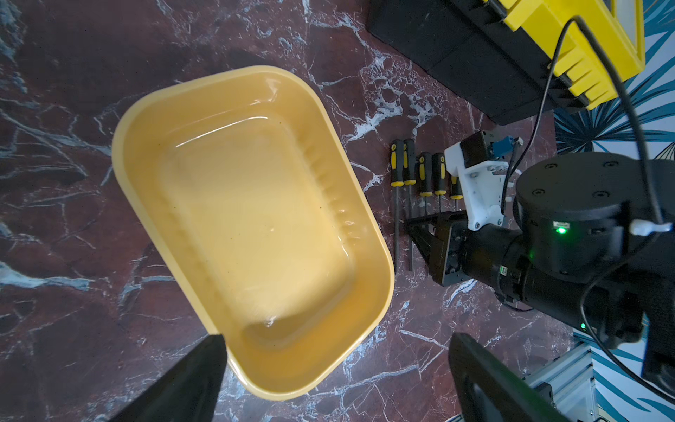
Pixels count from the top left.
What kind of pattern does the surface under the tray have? Dark marble with pale veins
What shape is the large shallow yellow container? It is a rectangle with rounded corners.
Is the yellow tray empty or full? Empty
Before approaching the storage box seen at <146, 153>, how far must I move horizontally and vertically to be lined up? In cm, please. left: 15.5 and up: 3.9
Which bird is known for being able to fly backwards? The hummingbird
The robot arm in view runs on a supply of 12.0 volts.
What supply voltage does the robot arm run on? 12.0 volts
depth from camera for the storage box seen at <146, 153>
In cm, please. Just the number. 19.3
